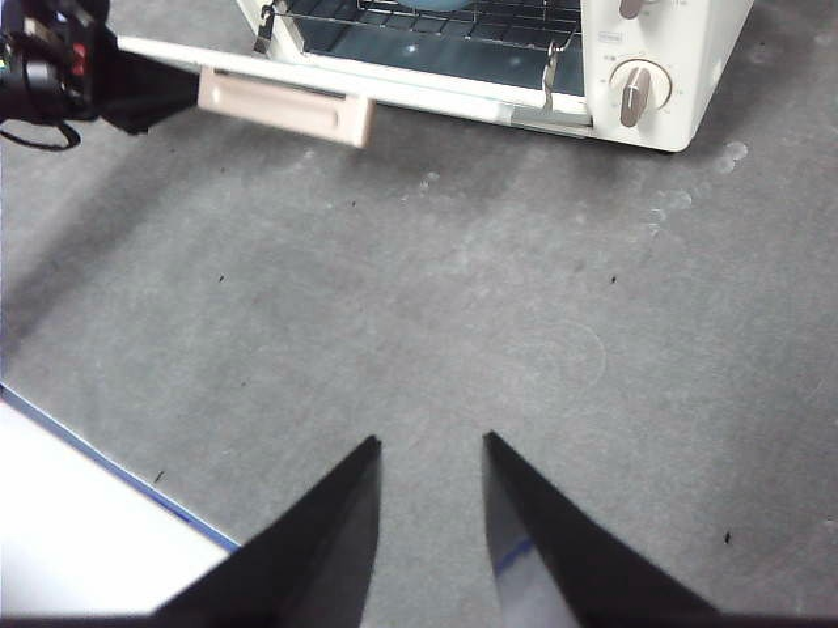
Input: How much jaw opening does the beige handle at (335, 118) require (centimeters)?
Output: I'd say 2.7 centimeters.
